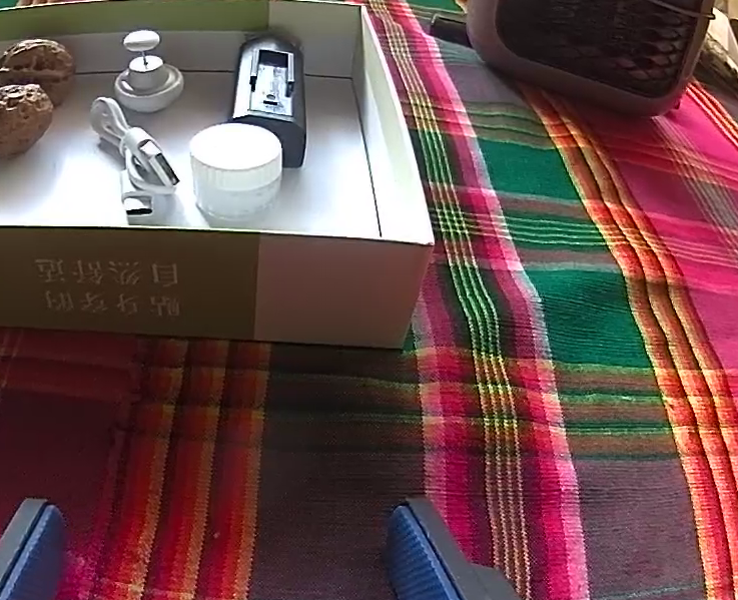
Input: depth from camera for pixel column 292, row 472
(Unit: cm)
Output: 12.9
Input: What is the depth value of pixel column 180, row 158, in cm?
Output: 19.7
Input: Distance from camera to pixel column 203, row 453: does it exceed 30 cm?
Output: no
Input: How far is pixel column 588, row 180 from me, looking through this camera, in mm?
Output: 232
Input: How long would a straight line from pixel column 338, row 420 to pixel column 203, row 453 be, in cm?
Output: 3.2
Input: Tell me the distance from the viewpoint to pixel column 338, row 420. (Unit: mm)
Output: 140
